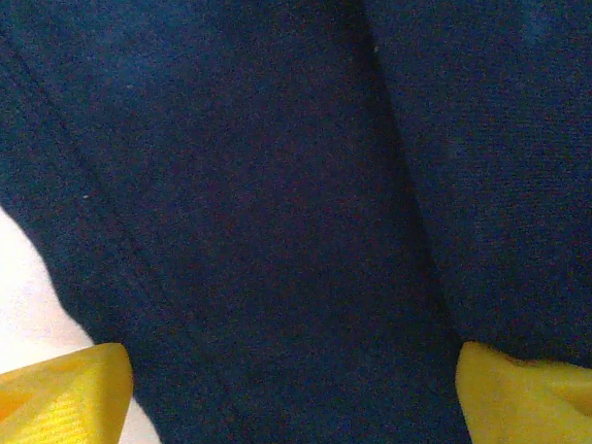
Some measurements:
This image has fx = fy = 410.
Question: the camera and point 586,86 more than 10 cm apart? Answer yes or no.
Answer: no

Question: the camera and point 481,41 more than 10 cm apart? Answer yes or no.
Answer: no

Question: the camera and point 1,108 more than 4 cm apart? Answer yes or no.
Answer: yes

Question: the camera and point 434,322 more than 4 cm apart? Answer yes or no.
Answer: yes

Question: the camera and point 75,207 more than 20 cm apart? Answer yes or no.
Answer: no

